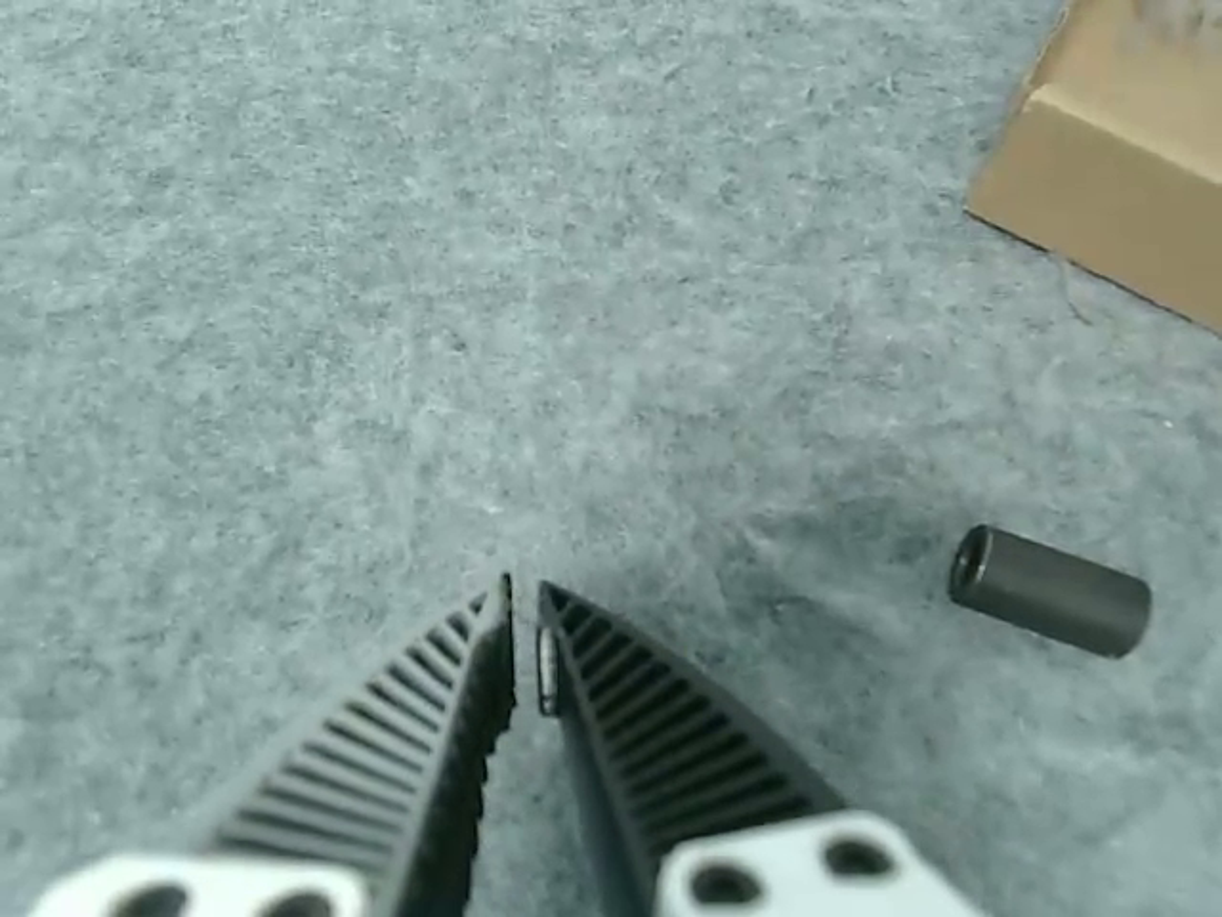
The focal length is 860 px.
Does the sleeve measure less than 41 millimetres from side to side? Yep.
how far away is the box from the camera in this shot
Use a full sentence. The distance from the camera to the box comes out to 190 millimetres.
